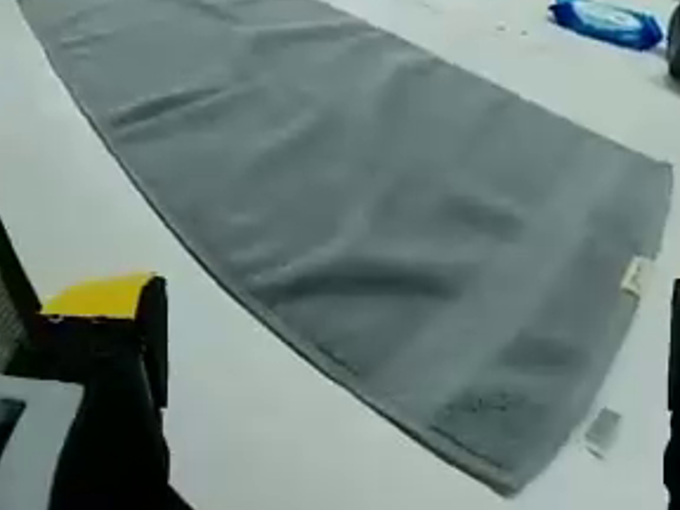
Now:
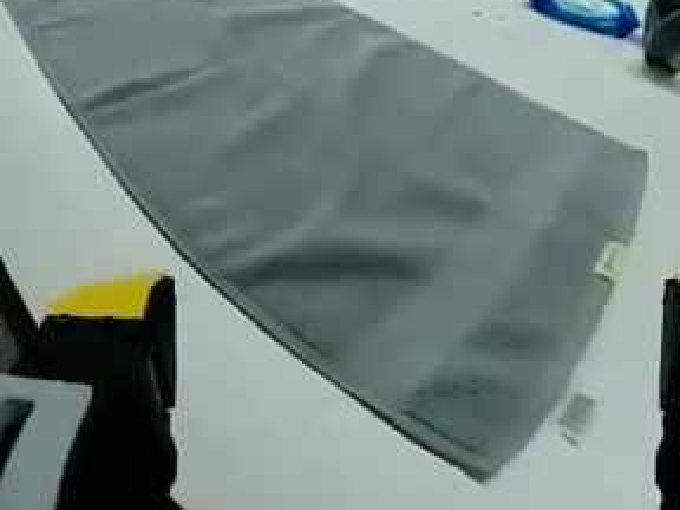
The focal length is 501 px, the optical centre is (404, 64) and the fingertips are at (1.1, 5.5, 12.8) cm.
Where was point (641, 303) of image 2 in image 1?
[660, 312]
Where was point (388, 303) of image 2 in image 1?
[420, 320]
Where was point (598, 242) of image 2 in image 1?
[625, 256]
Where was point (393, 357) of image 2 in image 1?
[423, 374]
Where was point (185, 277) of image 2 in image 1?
[203, 289]
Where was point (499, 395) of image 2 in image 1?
[527, 411]
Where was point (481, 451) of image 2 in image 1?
[508, 466]
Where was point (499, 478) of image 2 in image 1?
[524, 493]
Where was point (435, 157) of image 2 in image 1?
[469, 172]
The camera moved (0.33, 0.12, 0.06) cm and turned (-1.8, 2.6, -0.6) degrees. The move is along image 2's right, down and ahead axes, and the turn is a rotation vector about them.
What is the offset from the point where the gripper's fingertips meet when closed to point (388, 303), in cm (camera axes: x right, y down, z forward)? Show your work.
Match in image 1: (420, 320)
Lens distortion: too large to triangulate
Depth by eye ≈ 25.1 cm
Right of the camera ≈ -0.9 cm
Down from the camera ≈ 13.1 cm
From the fingertips = (right, down, depth) - fingertips = (-0.9, 13.1, 25.1) - (1.1, 5.5, 12.8) = (-2.0, 7.6, 12.3) cm
Between the fingers? no
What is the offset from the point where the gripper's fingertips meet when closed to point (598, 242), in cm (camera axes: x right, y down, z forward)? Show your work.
Match in image 1: (625, 256)
Lens distortion: too large to triangulate
Depth by eye ≈ 31.9 cm
Right of the camera ≈ 13.7 cm
Down from the camera ≈ 12.6 cm
From the fingertips = (right, down, depth) - fingertips = (13.7, 12.6, 31.9) - (1.1, 5.5, 12.8) = (12.6, 7.1, 19.1) cm
Between the fingers? no
